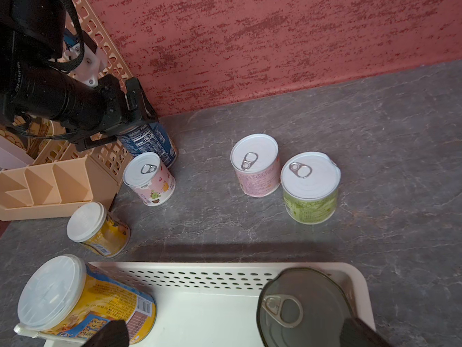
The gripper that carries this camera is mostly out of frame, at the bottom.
What advance is still needed to bring the fingertips level with the pink tin at pixel (253,155) (metres)? A rough figure will do. -> 0.29m
do i go right to grab the pink tin at pixel (253,155)? -> yes
